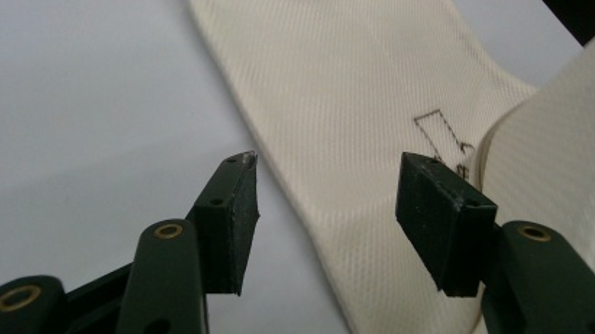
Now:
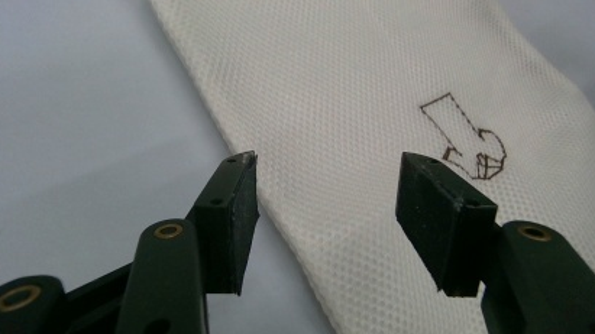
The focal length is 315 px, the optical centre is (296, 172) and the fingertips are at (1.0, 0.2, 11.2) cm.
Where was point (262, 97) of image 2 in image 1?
[282, 99]
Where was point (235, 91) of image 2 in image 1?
[260, 92]
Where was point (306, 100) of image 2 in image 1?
[318, 104]
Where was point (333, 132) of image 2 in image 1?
[340, 133]
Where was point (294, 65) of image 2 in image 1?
[309, 75]
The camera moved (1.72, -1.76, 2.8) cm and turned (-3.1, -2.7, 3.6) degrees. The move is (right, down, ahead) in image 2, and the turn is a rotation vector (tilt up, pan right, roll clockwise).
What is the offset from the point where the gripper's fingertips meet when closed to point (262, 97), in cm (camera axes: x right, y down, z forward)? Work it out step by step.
In image 1: (282, 99)
Lens distortion: small
With the camera's turn undone = (282, 99) rotated by (3.1, 2.7, -3.6) degrees = (292, 81)
Shift in x = 292 - 262 = 30 px
Pixels from centre = 292 - 296 = -4 px
Depth = (focal length · move right - pixels from centre · move ahead) / shift = (315 · 1.72 - (-4) · 2.8) / 30 = (541.8 - (-11.2)) / 30 = 553 / 30 = 18.4 cm
Right of the camera = (x - centre x) · depth / focal length = (262 - 296) · 18.4 / 315 = -2.0 cm
Down from the camera = (y - centre y) · depth / focal length = (97 - 172) · 18.4 / 315 = -4.4 cm
Offset = (right, down, depth) - fingertips = (-2.0, -4.4, 18.4) - (1.0, 0.2, 11.2) = (-3.0, -4.6, 7.2) cm
If I closed now, would that point be between the fingertips? no
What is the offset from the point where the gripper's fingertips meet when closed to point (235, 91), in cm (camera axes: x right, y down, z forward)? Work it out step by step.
In image 1: (260, 92)
Lens distortion: small
With the camera's turn undone = (260, 92) rotated by (3.1, 2.7, -3.6) degrees = (269, 76)
Shift in x = 269 - 235 = 34 px
Pixels from centre = 269 - 296 = -27 px
Depth = (focal length · move right - pixels from centre · move ahead) / shift = (315 · 1.72 - (-27) · 2.8) / 34 = (541.8 - (-75.6)) / 34 = 617.4 / 34 = 18.2 cm
Right of the camera = (x - centre x) · depth / focal length = (235 - 296) · 18.2 / 315 = -3.5 cm
Down from the camera = (y - centre y) · depth / focal length = (91 - 172) · 18.2 / 315 = -4.7 cm
Offset = (right, down, depth) - fingertips = (-3.5, -4.7, 18.2) - (1.0, 0.2, 11.2) = (-4.5, -4.9, 7.0) cm
If I closed now, would that point be between the fingertips? no
